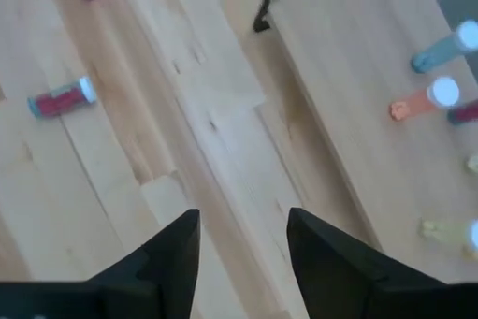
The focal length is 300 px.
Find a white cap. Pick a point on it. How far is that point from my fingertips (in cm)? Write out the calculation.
Where the fingertips would meet: pixel (245, 221), depth ≈ 10.9 cm
White cap: pixel (443, 90), depth ≈ 26.8 cm
Forward = object depth - fingertip depth = 26.8 - 10.9 = 15.9 cm
Right of the fingertips ≈ 19.3 cm
Down from the fingertips ≈ -9.0 cm
Straight-line distance = √(forward² + right² + down²) = √(15.9² + 19.3² + (-9.0)²) = 26.6 cm
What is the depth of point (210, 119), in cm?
34.8
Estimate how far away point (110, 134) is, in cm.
33.2
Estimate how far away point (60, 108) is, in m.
0.318
